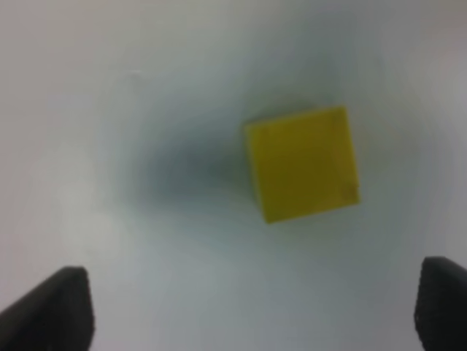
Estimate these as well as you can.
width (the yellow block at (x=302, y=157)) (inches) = 1.6
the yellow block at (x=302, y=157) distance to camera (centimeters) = 18.0
